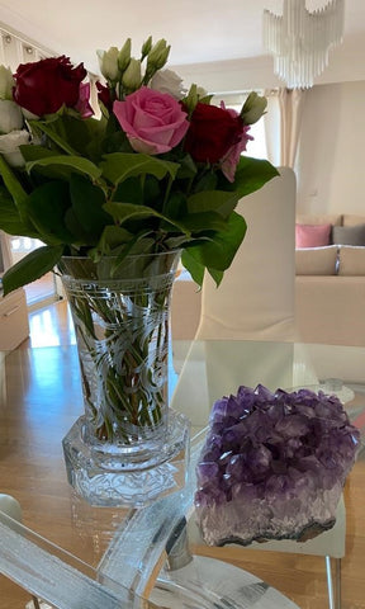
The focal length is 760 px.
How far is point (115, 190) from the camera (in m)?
0.812
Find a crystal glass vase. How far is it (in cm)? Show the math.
Pixel: (124, 381)
Opposite edges: (117, 259), (127, 503)
Apparent size = sqrt((127 - 117)**2 + (503 - 259)**2) = 244 px
Real size ~ 28.6 cm
Depth = focal length * real size / apparent size = 760 * 28.6 / 244 = 89.1 cm
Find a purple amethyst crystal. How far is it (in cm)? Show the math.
Pixel: (273, 466)
Opposite edges: (202, 534), (339, 400)
Apparent size = sqrt((339 - 202)**2 + (534 - 400)**2) = 192 px
Real size ~ 21.6 cm
Depth = focal length * real size / apparent size = 760 * 21.6 / 192 = 85.5 cm
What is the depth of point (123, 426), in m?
0.900
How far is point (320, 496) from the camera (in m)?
0.855
